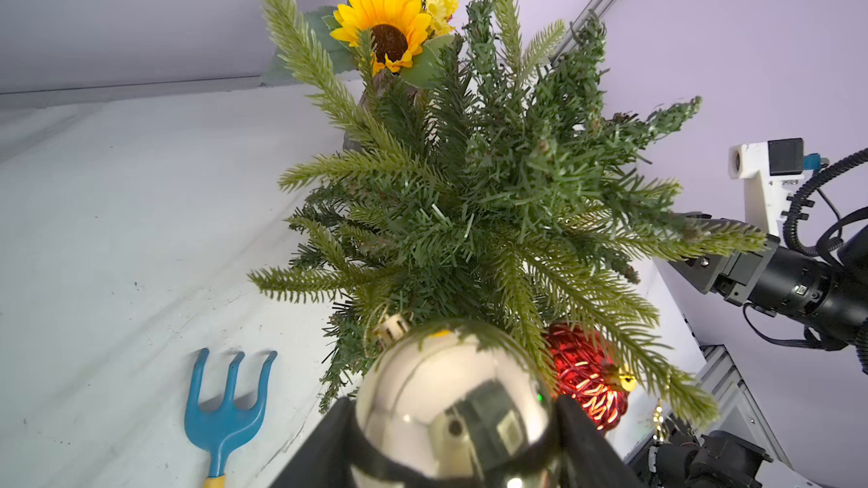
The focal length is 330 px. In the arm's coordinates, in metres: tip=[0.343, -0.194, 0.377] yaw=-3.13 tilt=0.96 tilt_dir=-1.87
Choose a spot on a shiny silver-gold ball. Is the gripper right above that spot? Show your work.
Shiny silver-gold ball: at (454, 439)
Spot straight below the gripper: (459, 415)
Error right in the image: about -0.012 m
Error up in the image: about -0.002 m
Image right, in the arm's axes = (cos(yaw), sin(yaw)) = (cos(-3.13), sin(-3.13)) = (-1.000, -0.012)
Image up, in the arm's axes = (-sin(yaw), cos(yaw)) = (0.012, -1.000)
Move = error right * image right + error up * image up = -0.012 * (-1.000, -0.012) + (-0.002) * (0.012, -1.000) = (0.012, 0.002) m
Goal = tip + move = (0.343, -0.194) + (0.012, 0.002) = (0.355, -0.192) m
Distance to move = sqrt(0.012^2 + 0.002^2) = 0.012 m
Lined up (within 0.02 m)? 0.012 < 0.02, so yes
